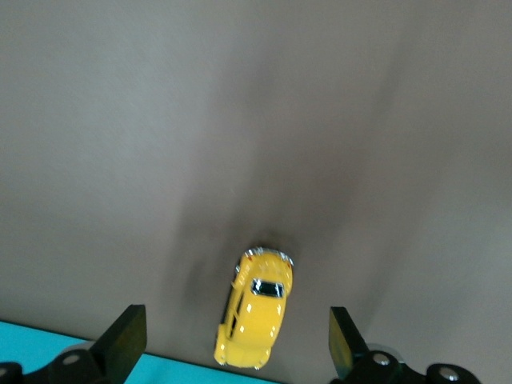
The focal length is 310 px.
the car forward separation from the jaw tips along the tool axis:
2.4 inches.
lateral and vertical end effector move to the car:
Right by 0.1 inches, down by 1.8 inches.
